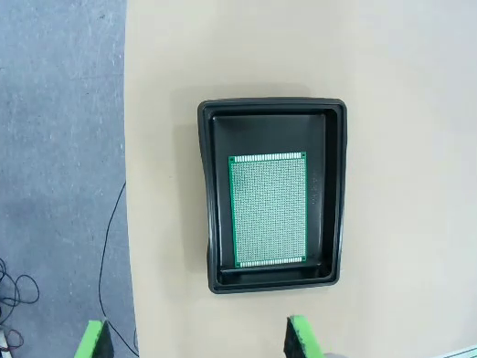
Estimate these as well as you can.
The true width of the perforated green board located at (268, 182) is 0.077 m.
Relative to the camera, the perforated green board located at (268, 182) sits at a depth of 0.324 m.
